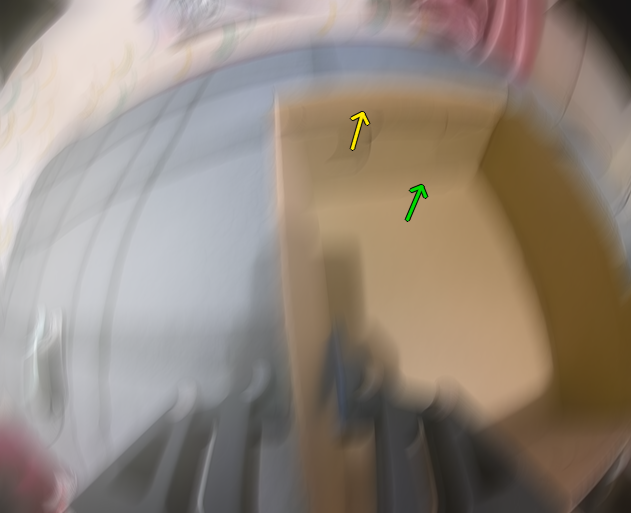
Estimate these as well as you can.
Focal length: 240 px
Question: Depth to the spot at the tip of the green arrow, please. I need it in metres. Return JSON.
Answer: {"result_m": 0.225}

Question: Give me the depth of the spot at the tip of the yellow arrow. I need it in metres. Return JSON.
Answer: {"result_m": 0.155}

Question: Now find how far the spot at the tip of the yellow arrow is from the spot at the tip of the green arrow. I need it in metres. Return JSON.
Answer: {"result_m": 0.109}

